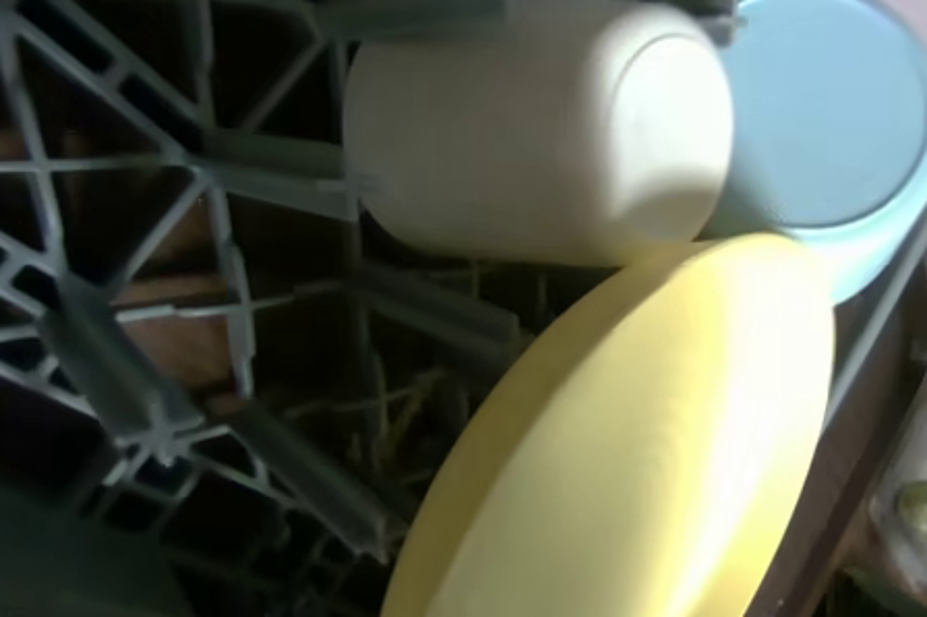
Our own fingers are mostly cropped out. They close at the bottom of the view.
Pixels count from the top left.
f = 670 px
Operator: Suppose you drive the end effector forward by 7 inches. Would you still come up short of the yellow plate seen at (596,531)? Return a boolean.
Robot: False
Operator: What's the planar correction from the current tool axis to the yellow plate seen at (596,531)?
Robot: 0.4 inches to the right; 1.9 inches down
